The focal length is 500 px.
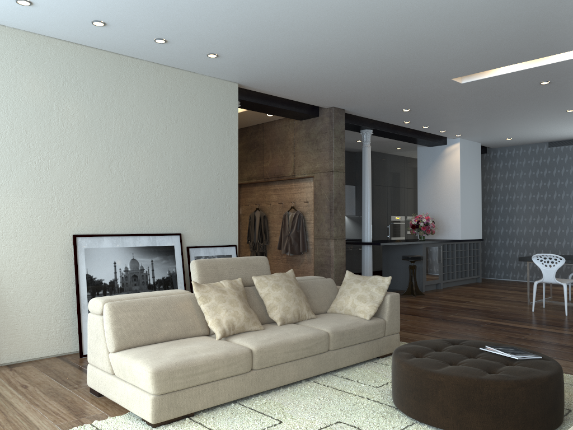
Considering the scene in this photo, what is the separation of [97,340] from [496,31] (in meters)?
4.27

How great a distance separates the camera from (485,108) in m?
7.55

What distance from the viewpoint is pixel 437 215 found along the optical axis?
1039cm

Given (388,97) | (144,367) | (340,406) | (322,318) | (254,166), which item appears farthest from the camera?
(254,166)

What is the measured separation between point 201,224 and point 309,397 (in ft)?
9.30

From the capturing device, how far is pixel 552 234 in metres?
10.5

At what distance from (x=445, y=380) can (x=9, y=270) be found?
12.2 ft

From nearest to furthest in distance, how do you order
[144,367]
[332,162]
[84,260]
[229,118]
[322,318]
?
[144,367] < [322,318] < [84,260] < [229,118] < [332,162]

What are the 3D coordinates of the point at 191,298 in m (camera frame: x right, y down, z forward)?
(-0.74, 0.64, 3.85)

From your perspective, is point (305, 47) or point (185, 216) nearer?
point (305, 47)

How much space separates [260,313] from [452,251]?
680cm

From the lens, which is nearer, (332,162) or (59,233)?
(59,233)

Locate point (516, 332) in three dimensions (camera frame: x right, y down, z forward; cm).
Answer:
(263, 134, 568)

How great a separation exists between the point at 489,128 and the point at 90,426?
8.32 meters

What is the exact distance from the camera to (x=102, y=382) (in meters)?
3.42

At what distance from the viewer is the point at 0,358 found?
171 inches

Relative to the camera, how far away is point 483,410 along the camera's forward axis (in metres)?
2.78

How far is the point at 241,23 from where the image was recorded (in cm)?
437

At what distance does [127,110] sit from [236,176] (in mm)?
1548

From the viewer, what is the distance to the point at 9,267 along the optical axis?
14.4 feet

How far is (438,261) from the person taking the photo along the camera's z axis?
9.49 metres

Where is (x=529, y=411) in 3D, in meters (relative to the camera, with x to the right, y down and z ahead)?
(1.36, 1.10, 2.78)

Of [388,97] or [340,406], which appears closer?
[340,406]
